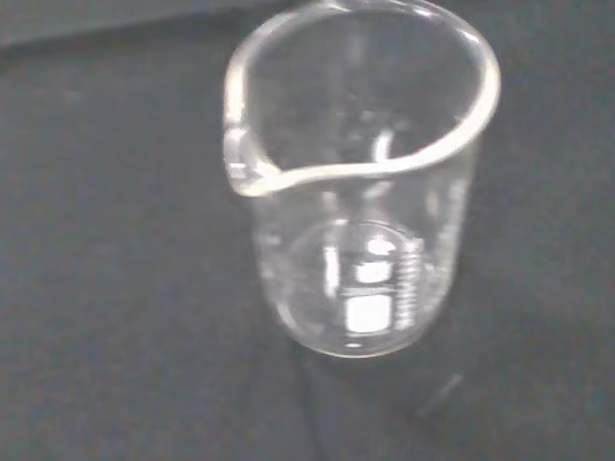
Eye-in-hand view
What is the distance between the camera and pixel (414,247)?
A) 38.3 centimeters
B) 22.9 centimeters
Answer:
B
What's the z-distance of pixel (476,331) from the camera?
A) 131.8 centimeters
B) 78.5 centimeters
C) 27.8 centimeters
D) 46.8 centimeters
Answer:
C
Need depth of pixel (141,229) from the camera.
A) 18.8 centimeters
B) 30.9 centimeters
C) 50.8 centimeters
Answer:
B
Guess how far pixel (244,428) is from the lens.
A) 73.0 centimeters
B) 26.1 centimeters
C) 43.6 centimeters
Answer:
B
